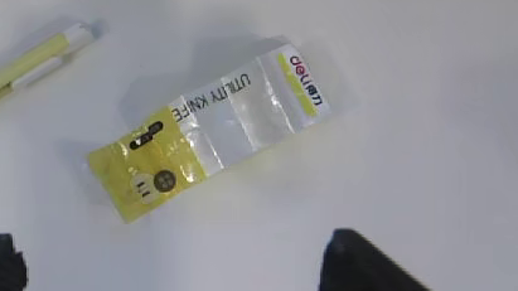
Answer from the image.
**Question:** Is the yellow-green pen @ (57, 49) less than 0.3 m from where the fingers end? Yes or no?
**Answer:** Yes.

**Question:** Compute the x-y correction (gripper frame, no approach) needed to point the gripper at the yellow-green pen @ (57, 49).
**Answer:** Left: 0.050 m and down: 0.021 m.

